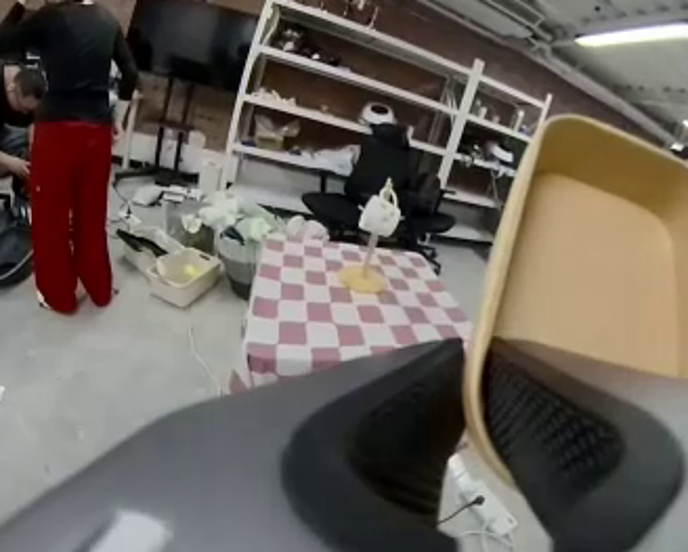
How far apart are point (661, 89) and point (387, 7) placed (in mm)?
3989

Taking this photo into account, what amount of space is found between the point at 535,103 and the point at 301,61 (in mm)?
2400

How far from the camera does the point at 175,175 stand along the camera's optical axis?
10.003ft

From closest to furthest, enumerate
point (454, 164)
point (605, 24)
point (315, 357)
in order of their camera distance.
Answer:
point (315, 357) → point (605, 24) → point (454, 164)

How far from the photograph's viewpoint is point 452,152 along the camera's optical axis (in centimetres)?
275.7

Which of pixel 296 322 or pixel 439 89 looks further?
pixel 439 89

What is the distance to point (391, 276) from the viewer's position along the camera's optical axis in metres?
1.130

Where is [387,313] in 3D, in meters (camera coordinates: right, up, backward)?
(0.118, -0.109, -0.922)

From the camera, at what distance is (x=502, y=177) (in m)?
3.164

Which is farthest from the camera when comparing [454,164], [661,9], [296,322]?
[454,164]

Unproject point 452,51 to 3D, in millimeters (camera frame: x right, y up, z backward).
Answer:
(1035, 2450, -2750)

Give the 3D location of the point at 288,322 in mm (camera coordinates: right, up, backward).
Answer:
(-134, -111, -817)

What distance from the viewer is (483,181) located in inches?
137.41

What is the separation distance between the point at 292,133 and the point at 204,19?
4.135 feet

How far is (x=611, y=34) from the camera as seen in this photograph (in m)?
1.392

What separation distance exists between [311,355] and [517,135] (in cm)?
309.7

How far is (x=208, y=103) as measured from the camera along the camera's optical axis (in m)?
2.958

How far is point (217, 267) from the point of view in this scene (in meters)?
1.915

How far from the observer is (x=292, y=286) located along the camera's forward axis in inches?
37.69

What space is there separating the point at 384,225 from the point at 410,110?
2773mm

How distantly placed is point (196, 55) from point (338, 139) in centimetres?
153.2

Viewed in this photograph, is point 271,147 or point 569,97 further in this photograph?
point 569,97
